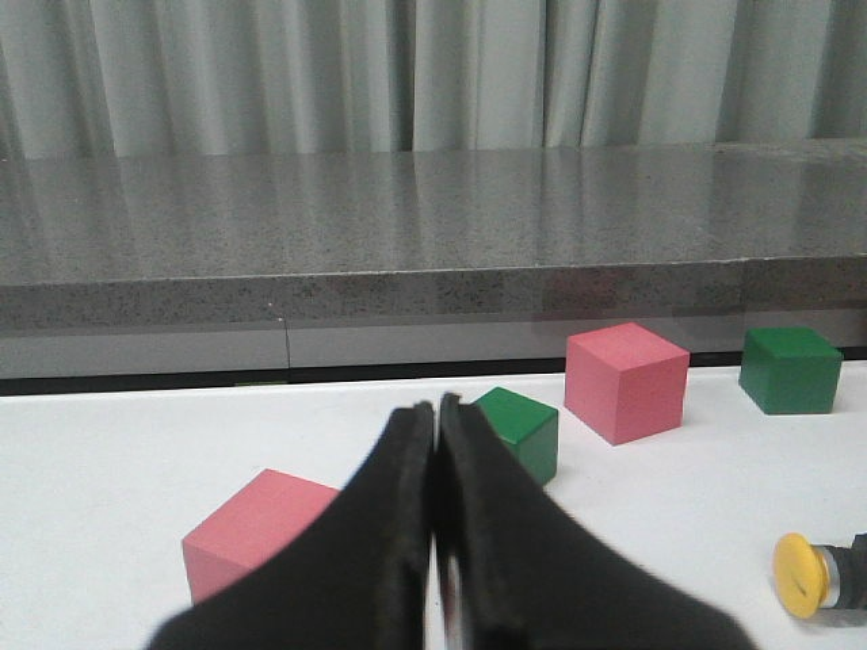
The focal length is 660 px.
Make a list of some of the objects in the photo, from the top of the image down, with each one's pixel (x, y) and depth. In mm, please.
green cube: [783, 370], 482 mm
red cube: [626, 382], 448 mm
green cube: [529, 428], 399 mm
red cube: [264, 516], 314 mm

